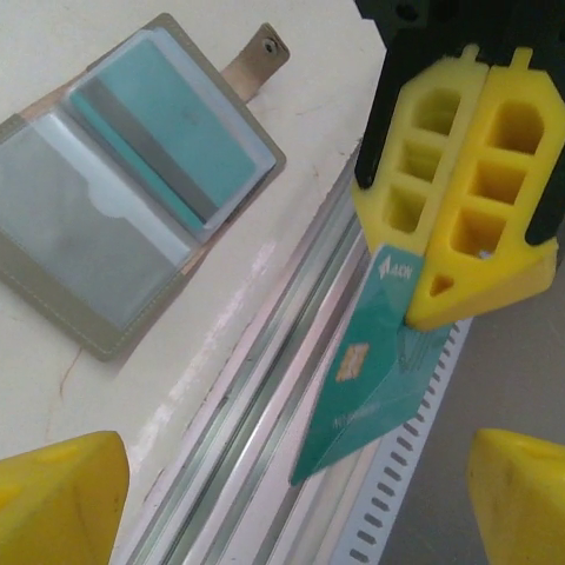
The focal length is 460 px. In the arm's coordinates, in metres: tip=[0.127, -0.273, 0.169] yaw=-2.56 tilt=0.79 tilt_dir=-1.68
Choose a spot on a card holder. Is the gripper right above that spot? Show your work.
Card holder: pixel (66, 225)
Going straight down, the gripper lands at: (290, 451)
Error right in the picture: about -0.031 m
Error up in the picture: about 0.077 m
Picture right, in the arm's axes = (cos(yaw), sin(yaw)) = (cos(-2.56), sin(-2.56)) = (-0.836, -0.549)
Picture up, in the arm's axes = (-sin(yaw), cos(yaw)) = (0.549, -0.836)
Move = error right * picture right + error up * picture up = -0.031 * (-0.836, -0.549) + 0.077 * (0.549, -0.836) = (0.068, -0.047) m
Goal = tip + move = (0.127, -0.273) + (0.068, -0.047) = (0.195, -0.320) m
Distance to move = sqrt(0.068^2 + (-0.047)^2) = 0.083 m
Lined up (within 0.02 m)? 0.083 >= 0.02, so no
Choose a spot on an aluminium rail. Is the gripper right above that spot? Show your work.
Aluminium rail: pixel (247, 390)
Going straight down, the gripper lands at: (290, 451)
Error right in the picture: about 0.067 m, ignoring height (the point only appears left of the landing spot because of the viewpoint)
Error up in the picture: about -0.003 m
Picture right, in the arm's axes = (cos(yaw), sin(yaw)) = (cos(-2.56), sin(-2.56)) = (-0.836, -0.549)
Picture up, in the arm's axes = (-sin(yaw), cos(yaw)) = (0.549, -0.836)
Move = error right * picture right + error up * picture up = 0.067 * (-0.836, -0.549) + (-0.003) * (0.549, -0.836) = (-0.058, -0.034) m
Goal = tip + move = (0.127, -0.273) + (-0.058, -0.034) = (0.069, -0.307) m
Distance to move = sqrt((-0.058)^2 + (-0.034)^2) = 0.067 m
Lined up (within 0.02 m)? 0.067 >= 0.02, so no
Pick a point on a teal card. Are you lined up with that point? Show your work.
Teal card: pixel (371, 377)
Going straight down, the gripper lands at: (290, 451)
Error right in the picture: about 0.022 m
Error up in the picture: about 0.015 m
Picture right, in the arm's axes = (cos(yaw), sin(yaw)) = (cos(-2.56), sin(-2.56)) = (-0.836, -0.549)
Picture up, in the arm's axes = (-sin(yaw), cos(yaw)) = (0.549, -0.836)
Move = error right * picture right + error up * picture up = 0.022 * (-0.836, -0.549) + 0.015 * (0.549, -0.836) = (-0.010, -0.025) m
Goal = tip + move = (0.127, -0.273) + (-0.010, -0.025) = (0.117, -0.298) m
Distance to move = sqrt((-0.010)^2 + (-0.025)^2) = 0.027 m
Lined up (within 0.02 m)? 0.027 >= 0.02, so no
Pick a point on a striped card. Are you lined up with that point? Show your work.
Striped card: pixel (165, 134)
Going straight down, the gripper lands at: (290, 451)
Error right in the picture: about 0.012 m, ignoring height (the point only appears left of the landing spot because of the viewpoint)
Error up in the picture: about 0.128 m
Picture right, in the arm's axes = (cos(yaw), sin(yaw)) = (cos(-2.56), sin(-2.56)) = (-0.836, -0.549)
Picture up, in the arm's axes = (-sin(yaw), cos(yaw)) = (0.549, -0.836)
Move = error right * picture right + error up * picture up = 0.012 * (-0.836, -0.549) + 0.128 * (0.549, -0.836) = (0.060, -0.114) m
Goal = tip + move = (0.127, -0.273) + (0.060, -0.114) = (0.187, -0.387) m
Distance to move = sqrt(0.060^2 + (-0.114)^2) = 0.129 m
Lined up (within 0.02 m)? 0.129 >= 0.02, so no
